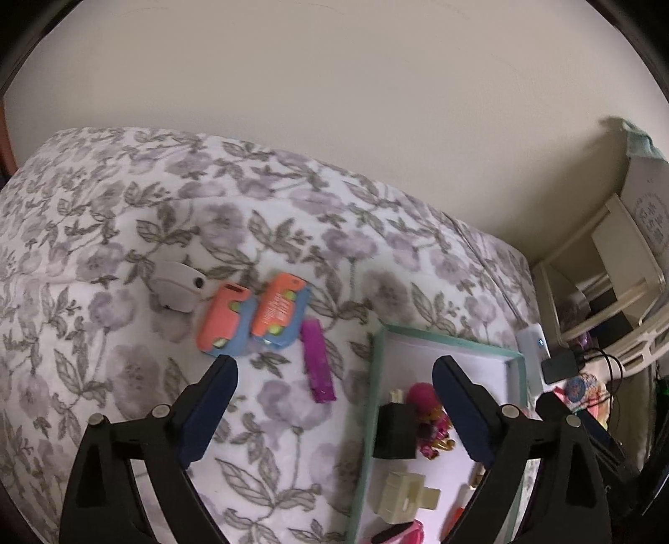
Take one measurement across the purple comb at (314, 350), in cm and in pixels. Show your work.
True span ≈ 8.0 cm
Endpoints: (308, 318), (324, 402)
Span in the image = √((324 − 308)² + (402 − 318)²) = 86 px
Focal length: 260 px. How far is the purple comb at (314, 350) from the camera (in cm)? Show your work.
Distance from the camera = focal length × true span / span in the image = 260 × 8.0 / 86 = 24.2 cm
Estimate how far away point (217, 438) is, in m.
0.18
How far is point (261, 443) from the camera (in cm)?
18.6
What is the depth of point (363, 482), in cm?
17.0
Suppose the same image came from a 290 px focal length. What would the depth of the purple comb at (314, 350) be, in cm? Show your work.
Distance from the camera = focal length × true span / span in the image = 290 × 8.0 / 86 = 27.0 cm
